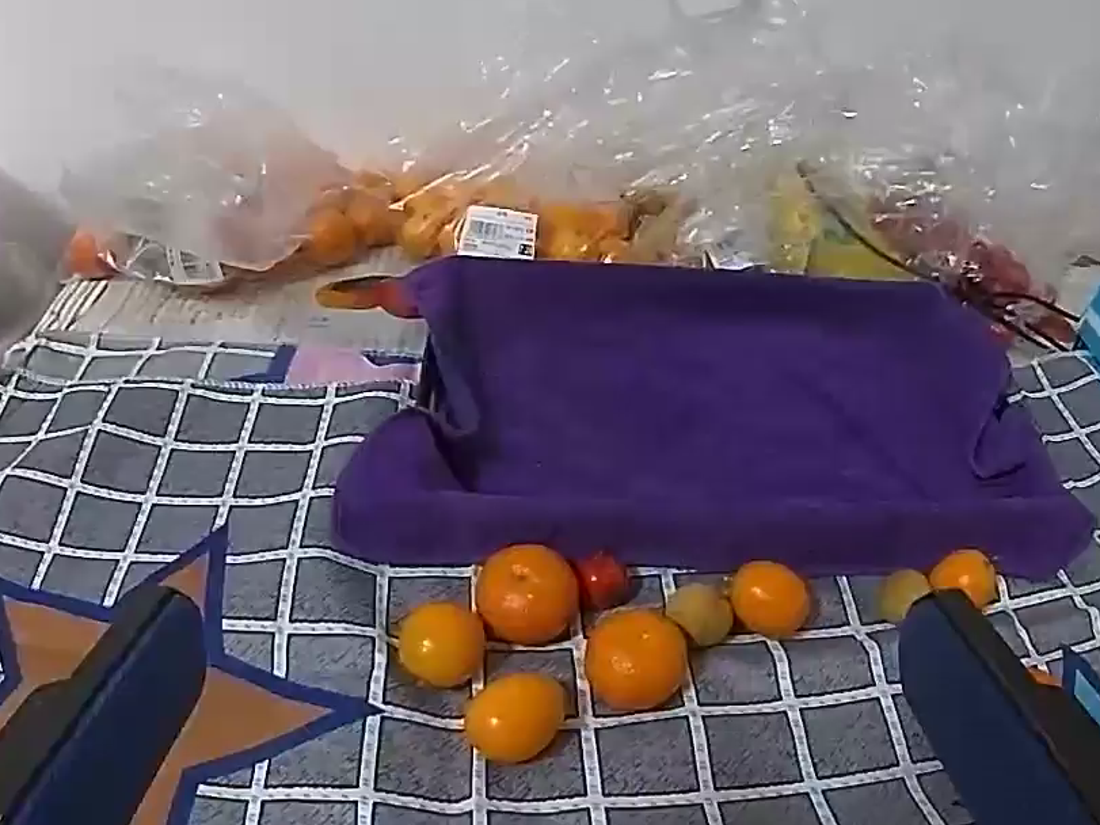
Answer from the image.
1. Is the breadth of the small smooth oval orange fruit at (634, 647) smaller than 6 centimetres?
Yep
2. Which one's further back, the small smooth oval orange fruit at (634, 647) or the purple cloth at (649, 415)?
The purple cloth is more distant.
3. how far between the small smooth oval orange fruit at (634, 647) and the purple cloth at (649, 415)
About 16.9 centimetres, straight-line.
